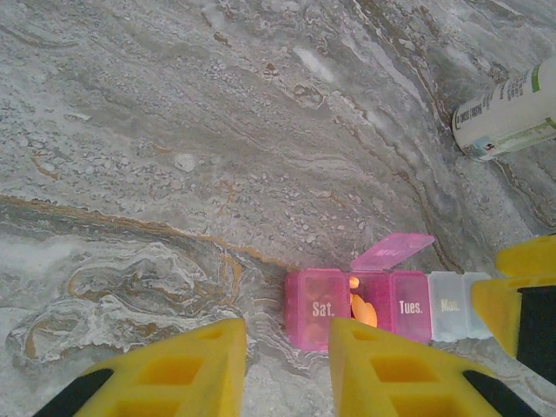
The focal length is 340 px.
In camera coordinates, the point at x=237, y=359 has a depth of 3 inches.
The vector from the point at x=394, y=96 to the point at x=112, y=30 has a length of 8 inches.
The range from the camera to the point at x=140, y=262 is 6 inches.
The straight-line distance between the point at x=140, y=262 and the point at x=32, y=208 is 2 inches.
